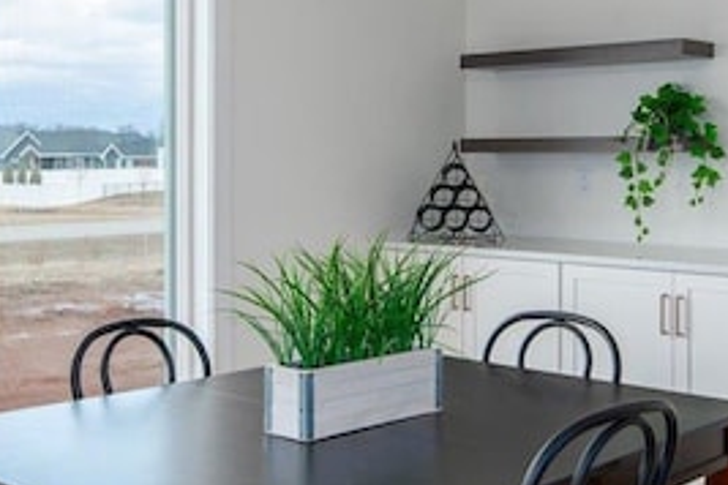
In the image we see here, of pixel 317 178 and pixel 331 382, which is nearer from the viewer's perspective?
pixel 331 382

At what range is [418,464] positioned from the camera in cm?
203

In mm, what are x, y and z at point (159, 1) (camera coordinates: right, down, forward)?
(-748, -884, 4205)

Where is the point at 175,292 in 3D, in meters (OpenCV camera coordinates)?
(-0.69, 0.18, 4.29)

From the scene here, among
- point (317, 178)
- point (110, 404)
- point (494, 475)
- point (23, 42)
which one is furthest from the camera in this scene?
point (317, 178)

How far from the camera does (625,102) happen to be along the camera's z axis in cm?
482

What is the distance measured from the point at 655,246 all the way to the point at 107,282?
7.01 feet

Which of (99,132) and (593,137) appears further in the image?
(593,137)

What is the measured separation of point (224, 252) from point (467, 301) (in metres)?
1.02

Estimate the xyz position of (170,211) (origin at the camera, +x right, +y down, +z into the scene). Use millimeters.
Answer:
(-715, -118, 4283)

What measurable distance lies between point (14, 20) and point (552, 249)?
2176 millimetres

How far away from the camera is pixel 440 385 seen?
95.7 inches

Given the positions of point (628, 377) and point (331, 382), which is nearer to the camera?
point (331, 382)

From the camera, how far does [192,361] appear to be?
14.0 ft

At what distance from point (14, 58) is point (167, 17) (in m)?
0.64

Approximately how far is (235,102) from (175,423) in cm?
215

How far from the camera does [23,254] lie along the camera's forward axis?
3.86 metres

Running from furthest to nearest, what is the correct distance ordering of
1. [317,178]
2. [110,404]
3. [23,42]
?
[317,178], [23,42], [110,404]

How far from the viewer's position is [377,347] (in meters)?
2.33

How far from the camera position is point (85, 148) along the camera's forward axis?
4.00m

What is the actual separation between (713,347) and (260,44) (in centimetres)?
198

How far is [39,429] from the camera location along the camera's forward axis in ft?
7.45

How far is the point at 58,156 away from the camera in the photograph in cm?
394
